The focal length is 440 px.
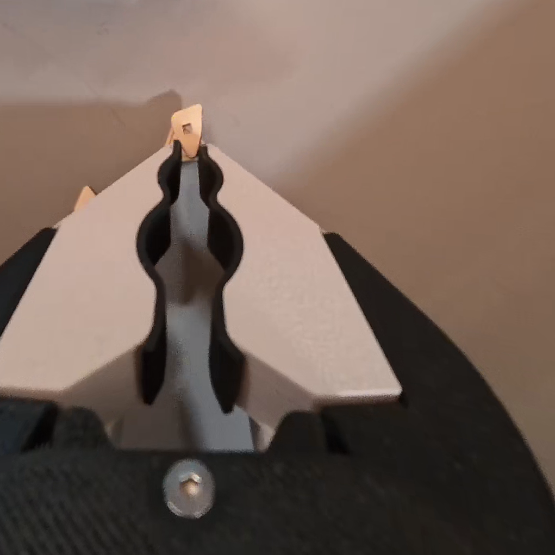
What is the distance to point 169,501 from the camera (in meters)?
0.054

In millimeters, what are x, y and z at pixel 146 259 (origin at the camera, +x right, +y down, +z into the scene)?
(-28, -4, 90)

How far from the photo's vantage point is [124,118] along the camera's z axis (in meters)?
0.155

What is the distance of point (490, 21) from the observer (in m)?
0.152

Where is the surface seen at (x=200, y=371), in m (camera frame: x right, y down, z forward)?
(-0.030, 0.031, 0.163)

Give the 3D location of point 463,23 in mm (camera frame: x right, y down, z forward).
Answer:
(63, -89, 152)

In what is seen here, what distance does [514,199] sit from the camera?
0.157m

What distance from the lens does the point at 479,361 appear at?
0.162 metres

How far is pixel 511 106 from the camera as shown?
0.154 m

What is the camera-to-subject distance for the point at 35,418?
0.060 meters

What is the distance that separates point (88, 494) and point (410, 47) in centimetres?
16.1

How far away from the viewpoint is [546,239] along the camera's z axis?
6.24 inches

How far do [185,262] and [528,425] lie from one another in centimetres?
11.8

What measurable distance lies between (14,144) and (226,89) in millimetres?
90

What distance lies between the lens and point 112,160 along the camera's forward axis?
0.156 meters
